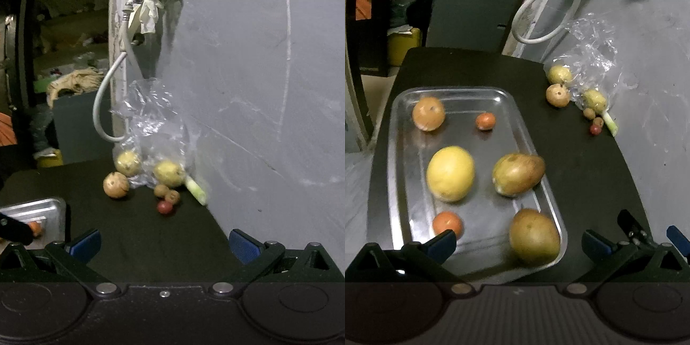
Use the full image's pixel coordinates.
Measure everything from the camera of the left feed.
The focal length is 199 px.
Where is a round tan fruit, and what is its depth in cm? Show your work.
Pixel: (116, 185)
Endpoints: (112, 172), (120, 197)
Span in the image = sqrt((120 - 112)**2 + (197 - 172)**2) = 26 px
True span ~ 5.1 cm
Depth = focal length * true span / span in the image = 199 * 5.1 / 26 = 39.0 cm
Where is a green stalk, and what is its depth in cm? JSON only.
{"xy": [196, 190], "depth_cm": 37.4}
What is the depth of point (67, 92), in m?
1.169
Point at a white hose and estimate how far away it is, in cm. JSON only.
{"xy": [96, 109], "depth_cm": 56.1}
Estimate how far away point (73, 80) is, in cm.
118.3
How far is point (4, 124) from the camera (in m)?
1.192
